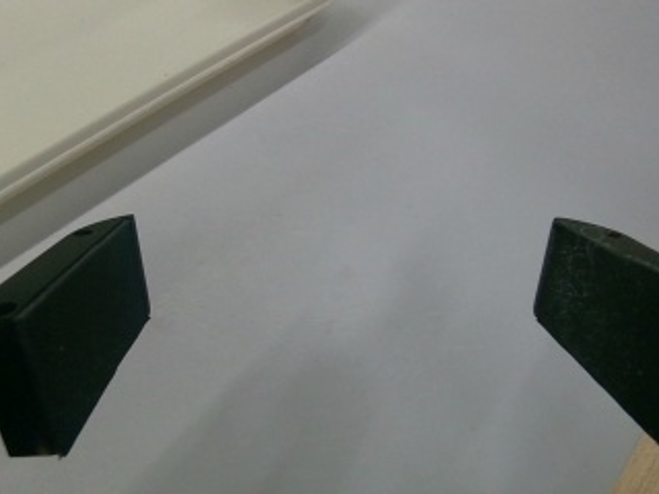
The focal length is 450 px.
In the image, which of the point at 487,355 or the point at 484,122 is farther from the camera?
the point at 484,122

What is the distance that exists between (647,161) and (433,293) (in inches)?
4.64

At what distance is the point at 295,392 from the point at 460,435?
0.163 feet

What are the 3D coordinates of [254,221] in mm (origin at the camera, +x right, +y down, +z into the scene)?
(-29, -10, 170)

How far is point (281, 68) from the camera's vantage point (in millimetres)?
220

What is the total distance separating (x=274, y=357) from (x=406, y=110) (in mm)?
128

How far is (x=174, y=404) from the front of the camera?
132 mm

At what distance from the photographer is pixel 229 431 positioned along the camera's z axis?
0.129 meters

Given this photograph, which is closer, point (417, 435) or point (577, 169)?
point (417, 435)

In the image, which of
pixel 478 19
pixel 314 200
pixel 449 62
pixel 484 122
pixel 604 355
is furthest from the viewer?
pixel 478 19

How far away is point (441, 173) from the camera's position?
0.608 ft

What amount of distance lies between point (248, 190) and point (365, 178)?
1.88 inches

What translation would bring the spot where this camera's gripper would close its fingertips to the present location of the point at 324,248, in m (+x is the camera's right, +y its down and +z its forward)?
(-0.007, -0.002, 0.052)

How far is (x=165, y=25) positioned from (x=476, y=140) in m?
0.174

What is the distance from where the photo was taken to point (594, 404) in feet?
0.449

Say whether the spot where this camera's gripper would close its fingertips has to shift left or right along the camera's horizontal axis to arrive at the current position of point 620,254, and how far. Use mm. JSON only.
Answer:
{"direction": "right", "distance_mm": 43}

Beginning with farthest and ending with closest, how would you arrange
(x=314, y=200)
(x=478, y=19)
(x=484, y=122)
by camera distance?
(x=478, y=19), (x=484, y=122), (x=314, y=200)

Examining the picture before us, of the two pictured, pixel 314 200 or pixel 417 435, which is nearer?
pixel 417 435

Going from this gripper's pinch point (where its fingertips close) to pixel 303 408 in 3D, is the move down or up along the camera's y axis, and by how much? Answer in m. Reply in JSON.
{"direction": "down", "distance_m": 0.046}

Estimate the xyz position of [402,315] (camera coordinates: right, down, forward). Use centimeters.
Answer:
(2.4, 2.3, 15.1)

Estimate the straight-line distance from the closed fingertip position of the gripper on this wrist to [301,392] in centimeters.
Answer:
5.0

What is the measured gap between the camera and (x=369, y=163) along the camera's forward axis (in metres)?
0.187

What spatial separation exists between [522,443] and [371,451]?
43mm

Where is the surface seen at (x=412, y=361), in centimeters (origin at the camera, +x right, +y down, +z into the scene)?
(2.6, 3.6, 14.2)

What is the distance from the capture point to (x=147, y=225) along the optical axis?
0.549 ft

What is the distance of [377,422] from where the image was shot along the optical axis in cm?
13.2

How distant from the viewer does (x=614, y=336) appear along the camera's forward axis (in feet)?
0.254
